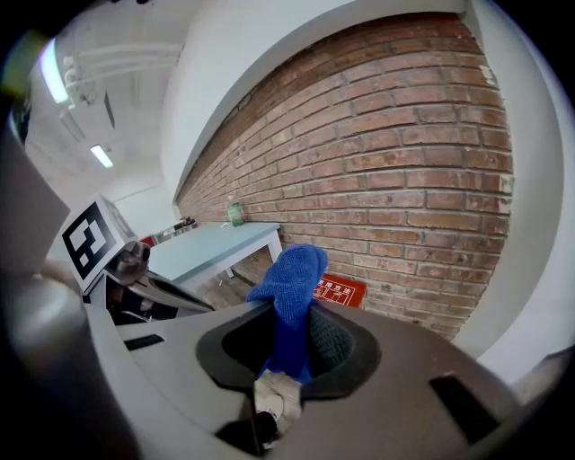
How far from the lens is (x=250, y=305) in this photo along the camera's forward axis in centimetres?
8.6

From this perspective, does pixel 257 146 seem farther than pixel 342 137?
Yes

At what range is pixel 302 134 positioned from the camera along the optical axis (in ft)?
1.488

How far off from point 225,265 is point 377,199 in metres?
0.615

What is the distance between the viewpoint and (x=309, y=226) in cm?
61.2

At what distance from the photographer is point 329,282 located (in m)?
0.536

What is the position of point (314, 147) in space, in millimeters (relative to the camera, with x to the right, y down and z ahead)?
(90, -309, 451)

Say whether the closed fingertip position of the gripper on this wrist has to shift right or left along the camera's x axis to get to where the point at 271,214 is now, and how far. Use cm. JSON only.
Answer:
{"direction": "left", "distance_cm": 9.2}

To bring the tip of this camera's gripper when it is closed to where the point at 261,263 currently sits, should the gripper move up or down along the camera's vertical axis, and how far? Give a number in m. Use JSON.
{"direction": "down", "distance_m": 0.208}

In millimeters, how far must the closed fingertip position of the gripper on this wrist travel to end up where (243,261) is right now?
1352

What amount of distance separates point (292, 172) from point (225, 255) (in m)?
0.448

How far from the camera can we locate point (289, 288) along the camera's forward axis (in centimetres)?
9.5

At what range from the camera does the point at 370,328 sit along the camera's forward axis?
0.201 feet

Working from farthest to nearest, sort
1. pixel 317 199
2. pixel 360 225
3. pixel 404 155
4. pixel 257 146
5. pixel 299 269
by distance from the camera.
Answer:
pixel 257 146 → pixel 317 199 → pixel 360 225 → pixel 404 155 → pixel 299 269

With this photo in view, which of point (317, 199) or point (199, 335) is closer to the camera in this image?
point (199, 335)

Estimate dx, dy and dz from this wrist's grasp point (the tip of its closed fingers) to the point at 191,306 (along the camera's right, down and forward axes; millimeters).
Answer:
(-111, 38, 25)

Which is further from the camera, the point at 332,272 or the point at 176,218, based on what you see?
the point at 176,218

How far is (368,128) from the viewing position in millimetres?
313

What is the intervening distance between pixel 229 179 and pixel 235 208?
262 millimetres

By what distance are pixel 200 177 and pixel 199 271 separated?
1.310 m

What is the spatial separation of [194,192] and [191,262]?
1670mm

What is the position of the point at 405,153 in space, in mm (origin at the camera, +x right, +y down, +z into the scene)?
(324, -219, 280)

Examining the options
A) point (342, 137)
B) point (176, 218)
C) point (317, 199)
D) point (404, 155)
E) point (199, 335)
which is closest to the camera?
point (199, 335)

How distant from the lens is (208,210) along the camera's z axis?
1.489m

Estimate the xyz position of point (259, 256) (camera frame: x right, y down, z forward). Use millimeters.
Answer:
(-241, 198, 1054)

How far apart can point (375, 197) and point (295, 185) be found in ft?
1.063

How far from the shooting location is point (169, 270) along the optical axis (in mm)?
449
